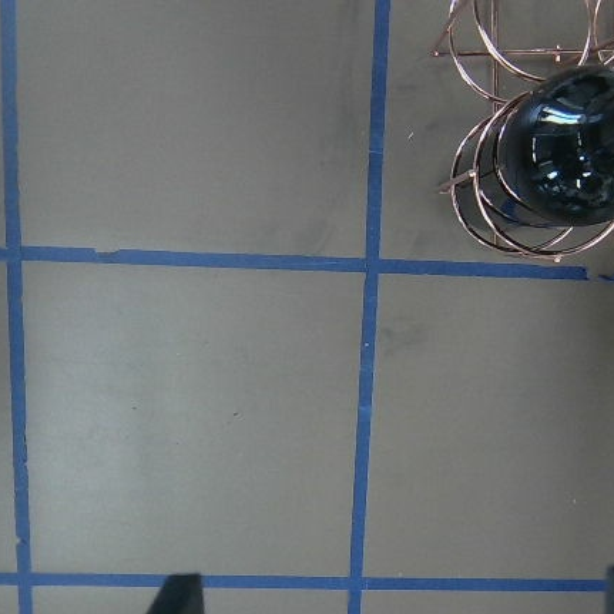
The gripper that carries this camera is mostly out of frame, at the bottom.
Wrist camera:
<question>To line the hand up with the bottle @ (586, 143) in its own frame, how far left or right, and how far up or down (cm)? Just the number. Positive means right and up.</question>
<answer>+8.5, +13.0</answer>
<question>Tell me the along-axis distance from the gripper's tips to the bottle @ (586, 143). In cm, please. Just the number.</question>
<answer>12.5</answer>
